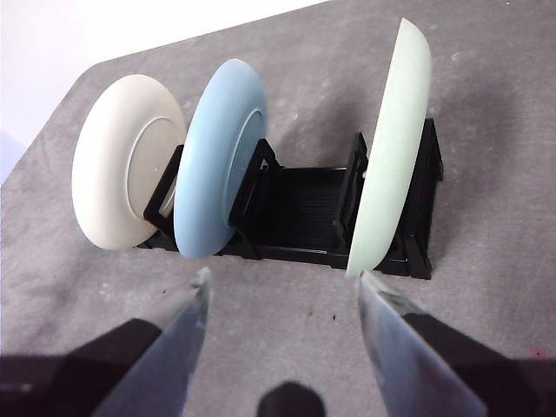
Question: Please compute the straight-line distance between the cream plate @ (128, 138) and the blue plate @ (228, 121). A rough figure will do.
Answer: Best guess: 15 cm.

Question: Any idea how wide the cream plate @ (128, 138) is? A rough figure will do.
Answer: Roughly 10 cm.

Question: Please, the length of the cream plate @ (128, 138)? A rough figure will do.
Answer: It's 19 cm long.

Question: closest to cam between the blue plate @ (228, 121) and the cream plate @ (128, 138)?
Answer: The blue plate, by the look of it.

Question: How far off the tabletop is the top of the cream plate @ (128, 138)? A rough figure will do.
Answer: Its top is 18 cm up.

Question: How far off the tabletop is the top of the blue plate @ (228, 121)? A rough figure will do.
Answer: Its top is 19 cm up.

